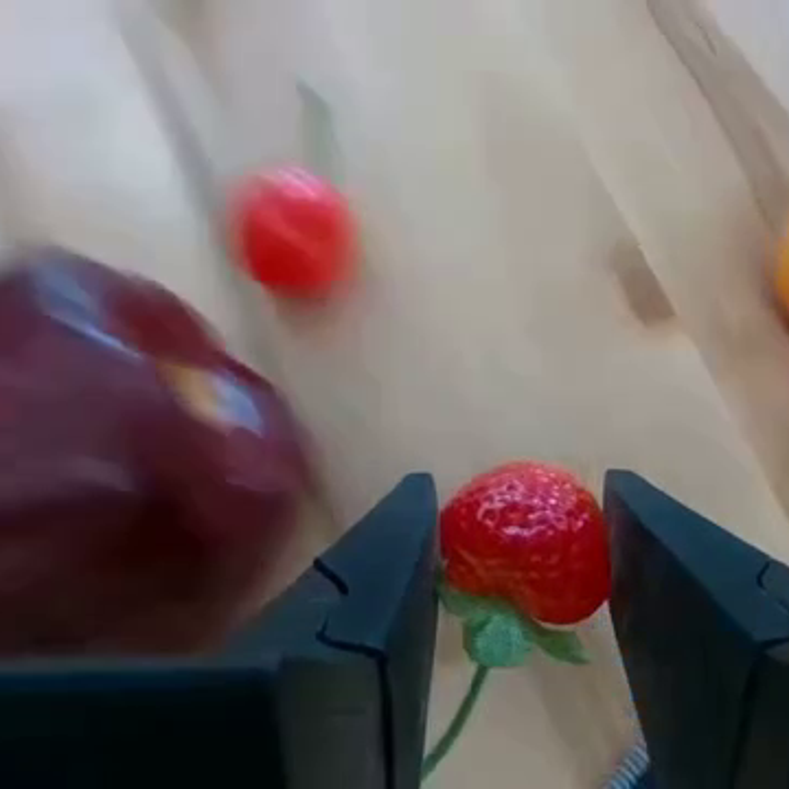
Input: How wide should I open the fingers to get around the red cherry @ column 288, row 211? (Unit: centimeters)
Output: 2.5 cm.
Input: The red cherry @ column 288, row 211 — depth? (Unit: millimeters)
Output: 141 mm.
